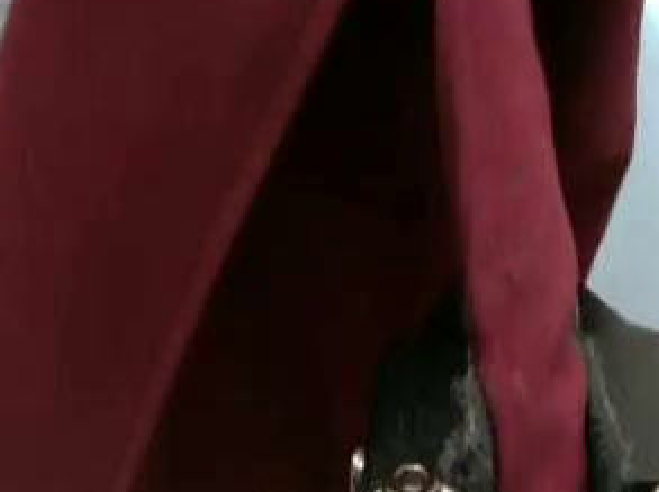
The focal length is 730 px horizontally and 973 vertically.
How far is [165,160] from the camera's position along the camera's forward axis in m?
0.128

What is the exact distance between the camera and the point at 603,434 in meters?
0.095

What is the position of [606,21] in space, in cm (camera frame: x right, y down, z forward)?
(5.0, -3.1, 13.1)

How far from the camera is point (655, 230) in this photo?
0.640m

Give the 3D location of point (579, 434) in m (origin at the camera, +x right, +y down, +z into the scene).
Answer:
(0.035, 0.020, 0.098)

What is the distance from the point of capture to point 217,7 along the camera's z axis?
122mm

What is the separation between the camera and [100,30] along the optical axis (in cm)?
13.0

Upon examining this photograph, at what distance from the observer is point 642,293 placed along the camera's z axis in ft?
2.170

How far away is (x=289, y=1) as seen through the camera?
0.385 feet

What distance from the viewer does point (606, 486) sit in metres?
0.093

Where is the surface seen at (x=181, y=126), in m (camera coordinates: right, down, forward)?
(-0.024, -0.014, 0.126)

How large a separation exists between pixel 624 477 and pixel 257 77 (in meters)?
0.072

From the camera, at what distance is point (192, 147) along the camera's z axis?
126mm
